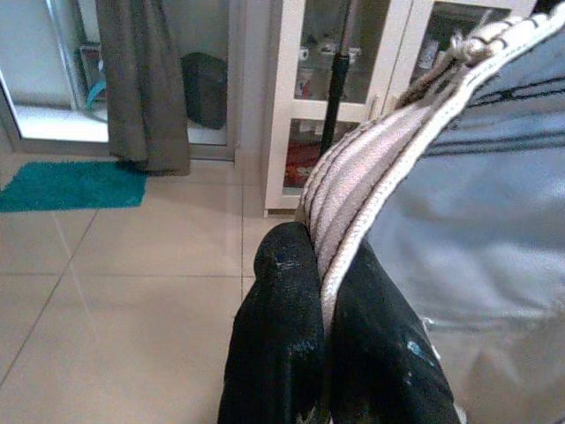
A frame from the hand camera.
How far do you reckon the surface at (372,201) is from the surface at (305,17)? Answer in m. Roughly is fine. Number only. 1.06
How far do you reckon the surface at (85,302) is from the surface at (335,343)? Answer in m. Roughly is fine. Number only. 1.08
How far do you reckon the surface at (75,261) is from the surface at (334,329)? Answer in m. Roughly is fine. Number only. 1.19
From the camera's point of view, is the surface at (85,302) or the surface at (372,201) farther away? surface at (85,302)
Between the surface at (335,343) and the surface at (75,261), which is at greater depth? surface at (75,261)
